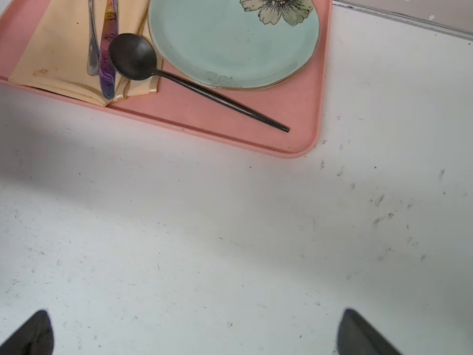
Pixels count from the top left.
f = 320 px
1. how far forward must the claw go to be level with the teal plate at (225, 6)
I'd say 36.4 centimetres.
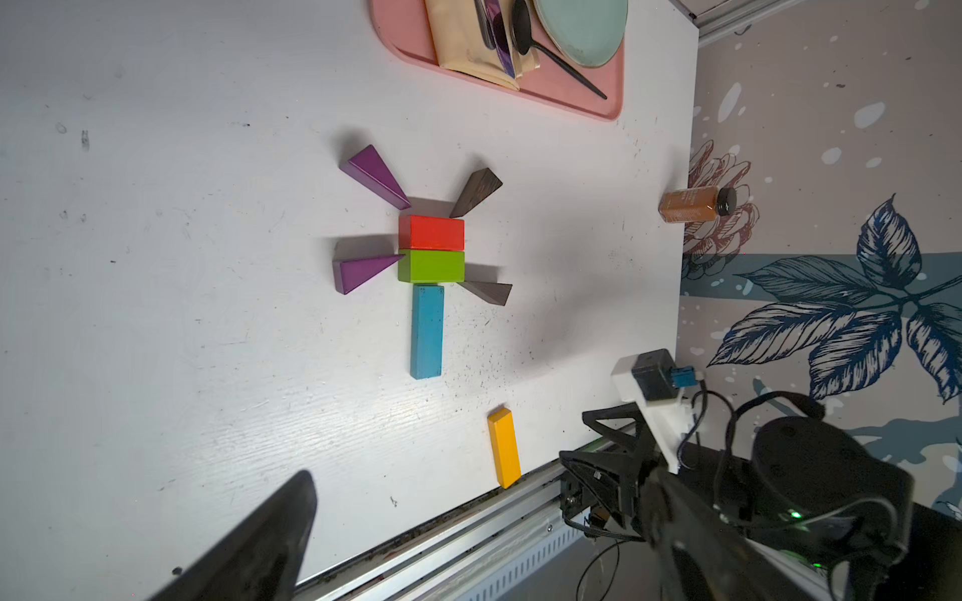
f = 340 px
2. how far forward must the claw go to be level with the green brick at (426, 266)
I'd say 23.8 centimetres.
